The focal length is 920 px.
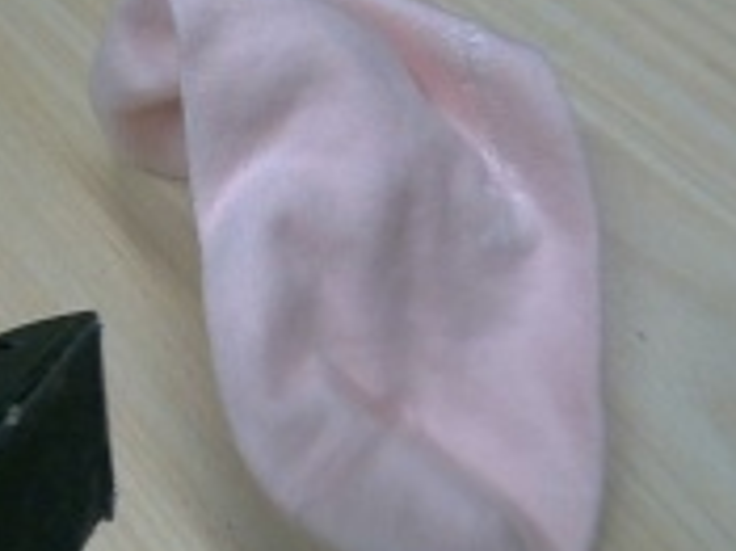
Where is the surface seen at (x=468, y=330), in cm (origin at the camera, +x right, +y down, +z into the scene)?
(1.9, 1.0, 16.8)

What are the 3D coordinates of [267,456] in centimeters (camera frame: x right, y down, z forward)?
(-1.4, 2.6, 13.2)

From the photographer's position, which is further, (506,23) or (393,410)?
(506,23)

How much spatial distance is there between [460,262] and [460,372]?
0.81 inches

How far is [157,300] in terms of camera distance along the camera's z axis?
0.600 feet

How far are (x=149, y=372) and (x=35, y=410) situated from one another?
9.9 centimetres

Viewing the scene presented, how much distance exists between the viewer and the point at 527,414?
16.2cm

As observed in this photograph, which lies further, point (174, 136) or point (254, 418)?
point (174, 136)

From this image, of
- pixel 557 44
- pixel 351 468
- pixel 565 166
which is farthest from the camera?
pixel 557 44

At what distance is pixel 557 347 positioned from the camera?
16.5 cm

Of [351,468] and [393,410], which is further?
[393,410]

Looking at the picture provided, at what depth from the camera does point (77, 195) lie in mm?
196

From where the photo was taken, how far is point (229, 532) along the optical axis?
6.34 inches

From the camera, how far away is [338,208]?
14.8cm

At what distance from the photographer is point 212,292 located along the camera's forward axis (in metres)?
0.144

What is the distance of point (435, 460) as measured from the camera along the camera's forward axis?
143 mm

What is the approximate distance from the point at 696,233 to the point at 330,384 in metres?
0.082

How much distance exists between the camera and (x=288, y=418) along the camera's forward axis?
13.4cm

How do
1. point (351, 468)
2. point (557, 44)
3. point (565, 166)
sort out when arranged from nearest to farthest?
1. point (351, 468)
2. point (565, 166)
3. point (557, 44)

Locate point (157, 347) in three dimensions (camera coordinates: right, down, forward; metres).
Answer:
(-0.041, 0.014, 0.178)

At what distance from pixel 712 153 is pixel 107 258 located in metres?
0.125

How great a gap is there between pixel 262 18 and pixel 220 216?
0.032 m

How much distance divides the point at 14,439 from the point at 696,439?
121mm
